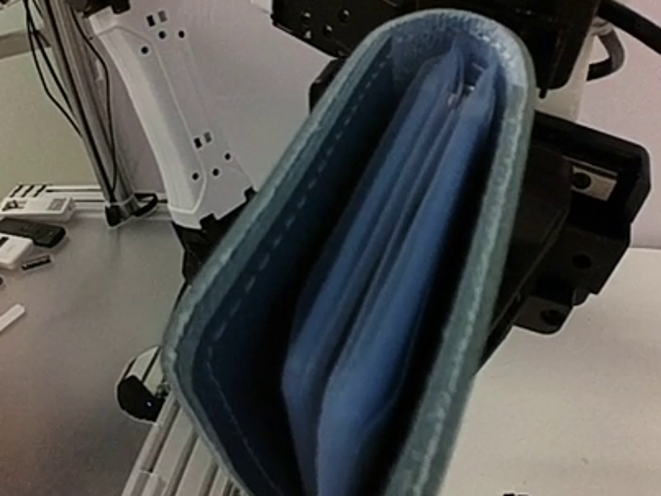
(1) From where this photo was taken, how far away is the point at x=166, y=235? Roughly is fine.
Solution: Around 73cm.
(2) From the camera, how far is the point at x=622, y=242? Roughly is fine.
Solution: Roughly 15cm.
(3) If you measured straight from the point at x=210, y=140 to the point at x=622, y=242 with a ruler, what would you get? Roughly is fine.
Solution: Just about 36cm.
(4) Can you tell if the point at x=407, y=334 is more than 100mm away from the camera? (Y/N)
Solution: N
